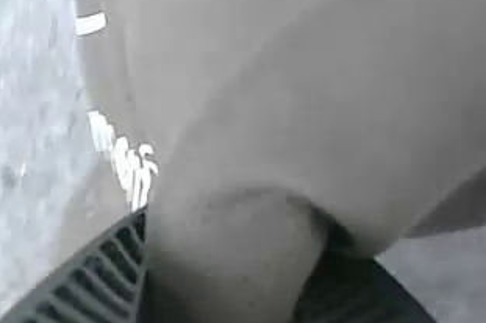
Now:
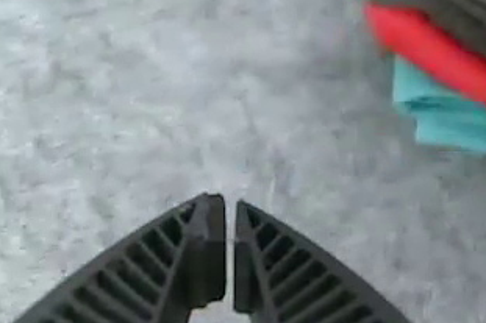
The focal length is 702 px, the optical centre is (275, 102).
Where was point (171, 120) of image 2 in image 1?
hidden
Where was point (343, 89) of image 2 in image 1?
out of view
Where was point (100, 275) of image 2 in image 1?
on the gripper
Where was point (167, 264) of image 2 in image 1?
on the gripper
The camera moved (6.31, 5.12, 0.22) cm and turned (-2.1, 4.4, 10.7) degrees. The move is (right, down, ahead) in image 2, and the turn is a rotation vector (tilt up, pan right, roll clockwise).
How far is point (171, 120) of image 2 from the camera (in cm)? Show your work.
In image 1: hidden, so can't triangulate
Estimated depth ~ 23.6 cm
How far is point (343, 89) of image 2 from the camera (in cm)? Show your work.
In image 1: out of view, so can't triangulate
Estimated depth ~ 23.4 cm
